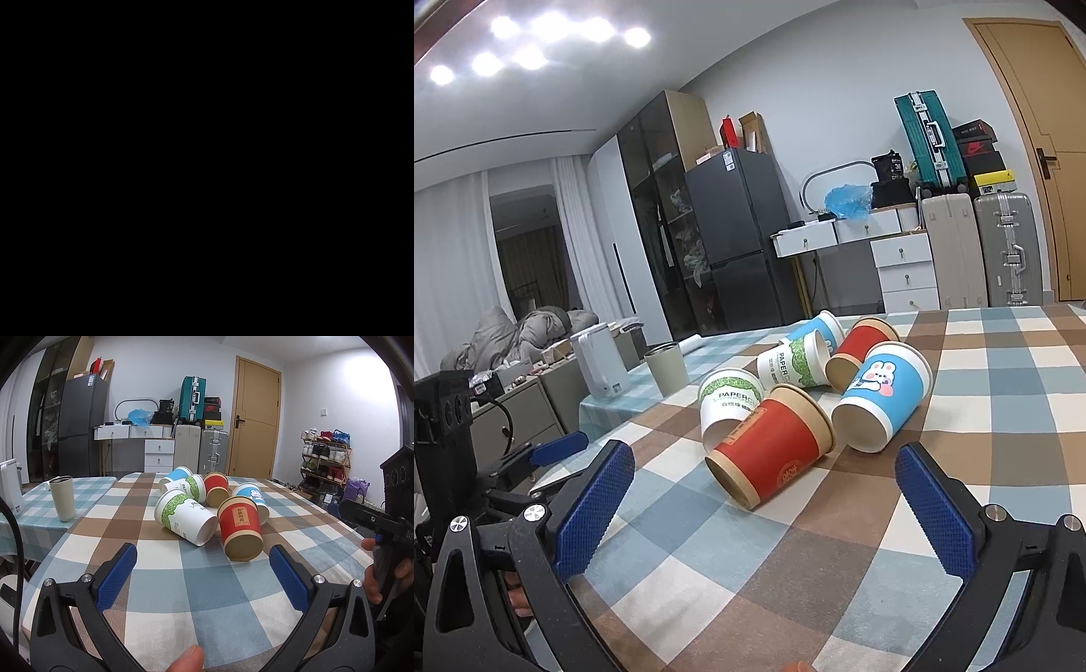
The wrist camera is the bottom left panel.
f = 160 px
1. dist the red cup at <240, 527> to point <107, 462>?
Around 2.61 m
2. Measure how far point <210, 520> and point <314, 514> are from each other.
Around 0.40 m
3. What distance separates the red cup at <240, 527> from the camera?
Around 0.21 m
